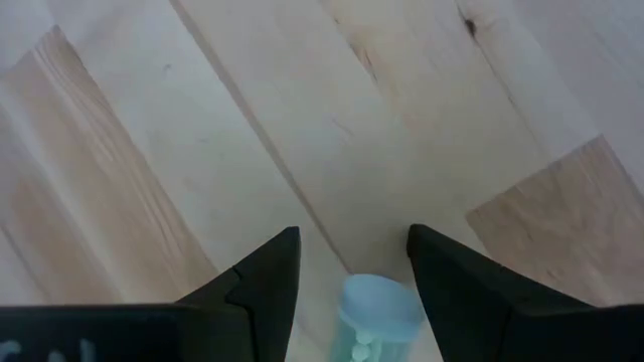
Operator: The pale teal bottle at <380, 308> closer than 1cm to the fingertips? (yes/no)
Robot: no
